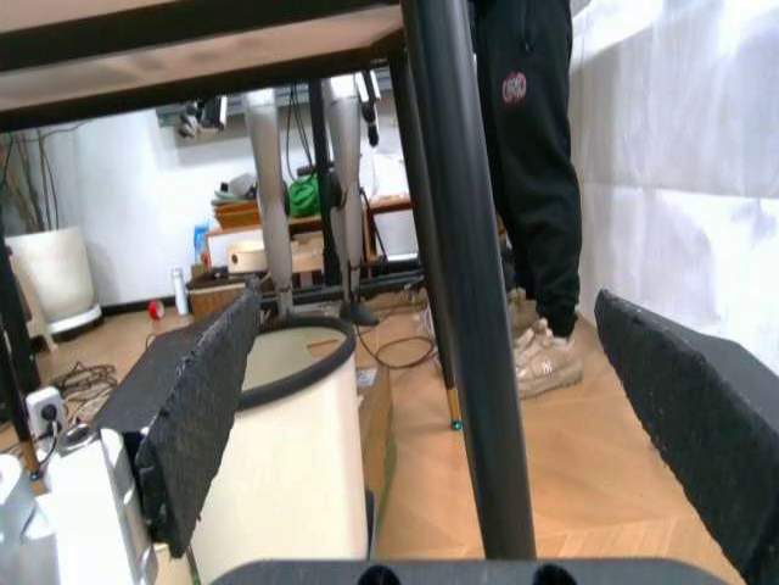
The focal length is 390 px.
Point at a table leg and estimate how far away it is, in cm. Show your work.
Pixel: (477, 256)
Edge pixels: (445, 282), (501, 274)
Size in pixels = √((501 - 445)² + (282 - 274)²) = 57 px
Physical size ≈ 4.6 cm
Distance = focal length · physical size / size in pixels = 390 · 4.6 / 57 = 31.5 cm
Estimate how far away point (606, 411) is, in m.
1.067
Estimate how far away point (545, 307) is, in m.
1.194
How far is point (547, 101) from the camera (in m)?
1.102
